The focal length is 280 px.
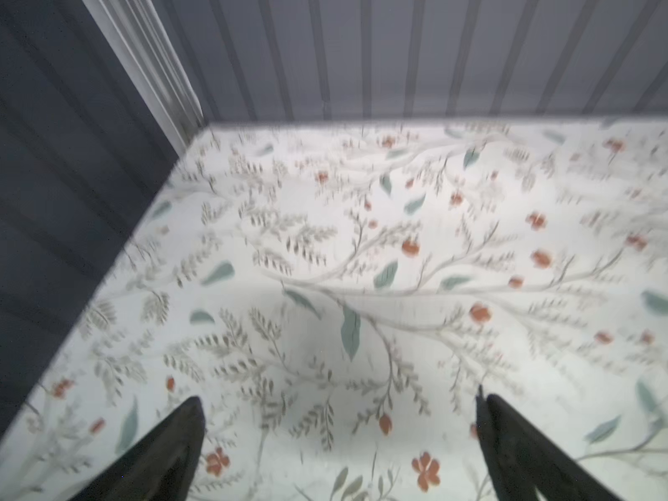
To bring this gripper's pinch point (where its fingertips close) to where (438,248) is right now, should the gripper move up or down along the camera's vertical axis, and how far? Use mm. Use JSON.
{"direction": "up", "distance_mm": 53}

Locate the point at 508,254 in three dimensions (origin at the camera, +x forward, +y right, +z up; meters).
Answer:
(0.234, 0.149, -0.003)

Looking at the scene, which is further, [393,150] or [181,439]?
[393,150]

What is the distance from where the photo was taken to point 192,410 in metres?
0.09

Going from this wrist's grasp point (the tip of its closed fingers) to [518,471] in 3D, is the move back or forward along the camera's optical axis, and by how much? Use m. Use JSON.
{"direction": "back", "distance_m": 0.020}

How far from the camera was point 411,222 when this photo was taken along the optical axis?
0.26 m

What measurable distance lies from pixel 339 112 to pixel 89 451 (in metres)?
0.41

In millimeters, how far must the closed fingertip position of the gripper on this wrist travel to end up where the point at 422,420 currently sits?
111

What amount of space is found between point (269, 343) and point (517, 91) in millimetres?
400

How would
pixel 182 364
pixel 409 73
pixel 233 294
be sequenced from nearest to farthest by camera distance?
pixel 182 364 → pixel 233 294 → pixel 409 73

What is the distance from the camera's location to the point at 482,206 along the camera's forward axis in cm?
26.5

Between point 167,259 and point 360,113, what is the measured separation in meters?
0.30

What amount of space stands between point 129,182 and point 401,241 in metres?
0.33

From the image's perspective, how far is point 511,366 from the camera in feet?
0.62

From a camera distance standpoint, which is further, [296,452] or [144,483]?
[296,452]

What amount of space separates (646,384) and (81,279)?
1.564ft

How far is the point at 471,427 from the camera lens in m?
0.17

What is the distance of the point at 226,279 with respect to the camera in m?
0.25

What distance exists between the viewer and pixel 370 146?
333 mm

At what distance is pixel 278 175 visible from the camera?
0.32 m

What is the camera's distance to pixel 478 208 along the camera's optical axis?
26.5cm

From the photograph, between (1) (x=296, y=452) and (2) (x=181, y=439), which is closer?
(2) (x=181, y=439)

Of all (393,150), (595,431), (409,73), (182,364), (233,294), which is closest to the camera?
(595,431)

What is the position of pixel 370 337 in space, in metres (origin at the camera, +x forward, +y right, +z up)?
(0.210, 0.028, -0.061)

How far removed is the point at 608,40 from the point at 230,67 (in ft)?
1.45

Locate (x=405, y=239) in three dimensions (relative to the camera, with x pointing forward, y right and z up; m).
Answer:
(0.255, 0.066, 0.010)

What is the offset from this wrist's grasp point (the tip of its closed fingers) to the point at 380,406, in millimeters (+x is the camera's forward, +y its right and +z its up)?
(90, 29, -45)
